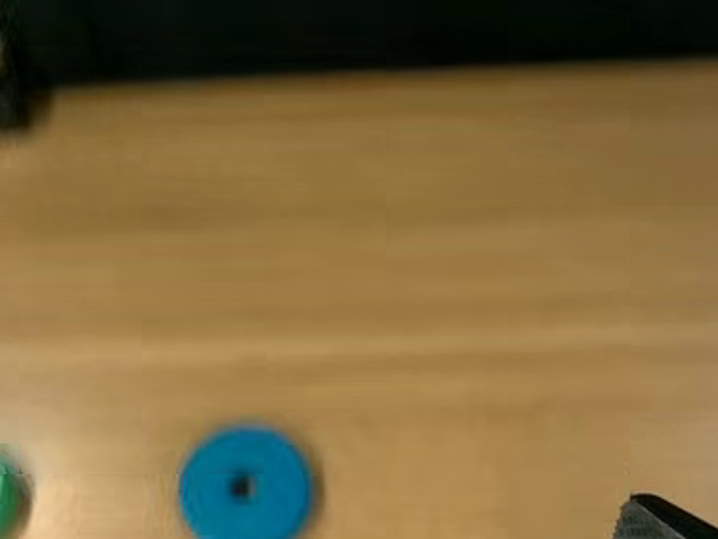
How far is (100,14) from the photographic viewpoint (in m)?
0.621

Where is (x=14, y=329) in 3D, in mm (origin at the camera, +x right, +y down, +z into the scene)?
(-211, 37, 431)

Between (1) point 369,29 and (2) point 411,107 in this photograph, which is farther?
(1) point 369,29

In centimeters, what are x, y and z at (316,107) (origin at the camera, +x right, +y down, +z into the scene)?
(-3.3, -12.1, 55.8)

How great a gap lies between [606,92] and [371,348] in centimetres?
28.6

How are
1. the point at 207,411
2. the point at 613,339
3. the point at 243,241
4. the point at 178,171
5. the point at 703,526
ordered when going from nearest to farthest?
the point at 703,526 → the point at 207,411 → the point at 613,339 → the point at 243,241 → the point at 178,171

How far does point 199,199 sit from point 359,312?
0.459ft

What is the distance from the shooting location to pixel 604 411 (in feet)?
1.382

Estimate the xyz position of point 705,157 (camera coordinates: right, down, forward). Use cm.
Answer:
(23.4, -7.6, 54.1)

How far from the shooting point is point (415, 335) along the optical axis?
0.444 metres

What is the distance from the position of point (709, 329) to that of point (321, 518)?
25.0cm

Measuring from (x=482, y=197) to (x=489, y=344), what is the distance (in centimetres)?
11.4

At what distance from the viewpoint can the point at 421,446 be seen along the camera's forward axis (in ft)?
1.322

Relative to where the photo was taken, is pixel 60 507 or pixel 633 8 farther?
pixel 633 8

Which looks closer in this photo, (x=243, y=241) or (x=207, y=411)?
(x=207, y=411)

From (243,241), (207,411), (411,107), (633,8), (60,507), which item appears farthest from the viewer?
(633,8)

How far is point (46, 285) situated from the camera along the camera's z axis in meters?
0.451

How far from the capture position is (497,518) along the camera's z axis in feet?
1.255

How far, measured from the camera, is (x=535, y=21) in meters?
0.643

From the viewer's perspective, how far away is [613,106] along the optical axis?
569mm

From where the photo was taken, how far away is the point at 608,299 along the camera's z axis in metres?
0.465

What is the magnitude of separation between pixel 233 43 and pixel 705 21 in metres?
0.392

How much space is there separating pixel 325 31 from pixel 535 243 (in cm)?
28.1
